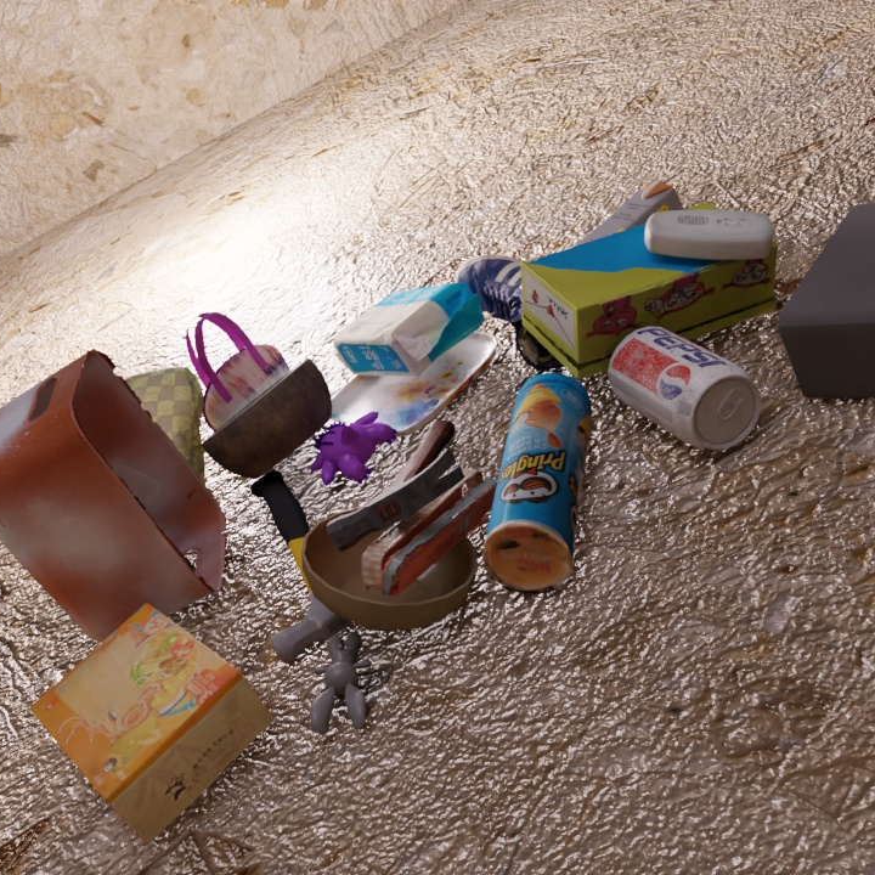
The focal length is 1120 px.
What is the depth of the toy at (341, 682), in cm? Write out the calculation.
Edges: (352, 631), (360, 729)
True size ~ 8.3 cm
Size in the image = sqrt((360 - 352)**2 + (729 - 631)**2) = 98 px
Depth = focal length * true size / size in the image = 1120 * 8.3 / 98 = 94.9 cm
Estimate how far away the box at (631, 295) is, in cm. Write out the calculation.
Edges: (521, 326), (775, 242)
True size ~ 26.1 cm
Size in the image = sqrt((775 - 521)**2 + (326 - 242)**2) = 268 px
Depth = focal length * true size / size in the image = 1120 * 26.1 / 268 = 109.1 cm
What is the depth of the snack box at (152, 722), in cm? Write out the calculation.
Edges: (99, 795), (238, 670)
True size ~ 16.4 cm
Size in the image = sqrt((238 - 99)**2 + (795 - 670)**2) = 187 px
Depth = focal length * true size / size in the image = 1120 * 16.4 / 187 = 98.2 cm
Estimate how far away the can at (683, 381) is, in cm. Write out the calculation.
Edges: (613, 353), (755, 426)
True size ~ 14.2 cm
Size in the image = sqrt((755 - 613)**2 + (426 - 353)**2) = 160 px
Depth = focal length * true size / size in the image = 1120 * 14.2 / 160 = 99.4 cm
